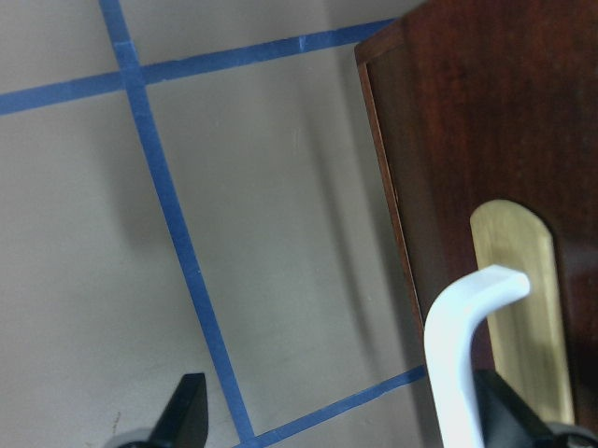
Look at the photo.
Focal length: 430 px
wrist-cam gripper alignment to the brass-coloured plate located at x=511, y=238 ... right: 7 cm / up: 5 cm
the white curved handle located at x=495, y=287 offset from gripper (L/R) ... right: 6 cm
Wrist image vertical direction from the tool axis for the white curved handle located at x=495, y=287 ... up
